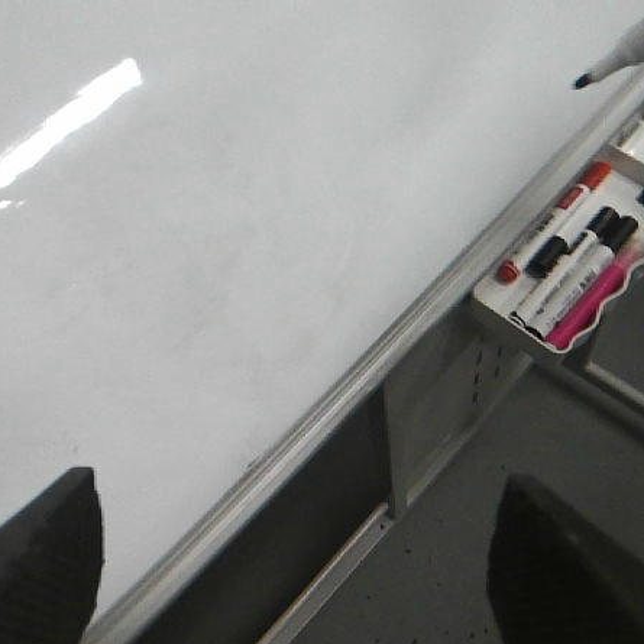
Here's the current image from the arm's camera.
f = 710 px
To get the tool pointing straight at the marker at x=634, y=54, which way do I go and by how much? Use a full sentence.
Before approaching the marker at x=634, y=54, the arm must first move 4.9 inches to the right and 2.8 inches up.
What is the forward (approach-axis) distance from the jaw tips to the marker at x=634, y=54? Use a full sentence.
Moving straight along its axis, the tool tip reaches the level of the marker at x=634, y=54 after 7.2 inches.
